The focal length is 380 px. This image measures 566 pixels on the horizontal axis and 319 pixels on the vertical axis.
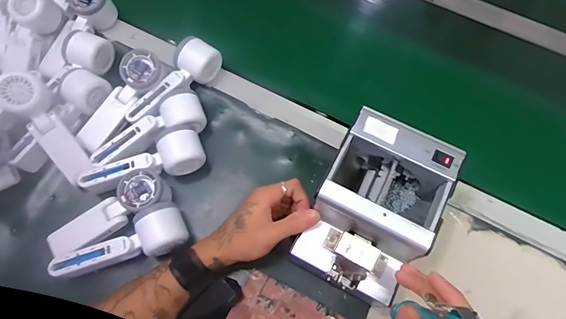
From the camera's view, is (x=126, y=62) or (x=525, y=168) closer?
(x=126, y=62)

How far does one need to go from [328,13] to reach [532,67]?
685 mm

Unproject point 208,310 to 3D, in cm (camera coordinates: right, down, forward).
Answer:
(-8.7, 17.7, 44.2)

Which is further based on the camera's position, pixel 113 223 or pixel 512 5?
pixel 512 5

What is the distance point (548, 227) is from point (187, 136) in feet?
1.683

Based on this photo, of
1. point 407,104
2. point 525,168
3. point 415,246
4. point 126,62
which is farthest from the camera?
point 407,104

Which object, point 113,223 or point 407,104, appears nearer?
point 113,223

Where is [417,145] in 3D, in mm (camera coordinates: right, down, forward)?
(144, -15, 407)

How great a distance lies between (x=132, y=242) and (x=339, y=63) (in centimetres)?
106.8

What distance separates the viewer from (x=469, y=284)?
19.43 inches

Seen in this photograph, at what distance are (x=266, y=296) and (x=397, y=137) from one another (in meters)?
0.241

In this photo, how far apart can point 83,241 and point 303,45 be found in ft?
3.339

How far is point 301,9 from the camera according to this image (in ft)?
4.089

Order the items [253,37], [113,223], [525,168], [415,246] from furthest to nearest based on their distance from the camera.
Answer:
[253,37]
[525,168]
[113,223]
[415,246]

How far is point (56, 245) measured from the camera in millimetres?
483

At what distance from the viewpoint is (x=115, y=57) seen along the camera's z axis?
1.950ft

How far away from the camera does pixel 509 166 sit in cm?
80.7

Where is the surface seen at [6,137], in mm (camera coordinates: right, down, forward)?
(-368, -29, 503)

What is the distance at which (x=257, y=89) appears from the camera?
23.87 inches

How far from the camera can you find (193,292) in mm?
446

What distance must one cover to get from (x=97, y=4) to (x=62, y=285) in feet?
1.391

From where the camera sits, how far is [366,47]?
1335 millimetres

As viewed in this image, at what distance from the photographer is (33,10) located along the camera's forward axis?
0.544 meters
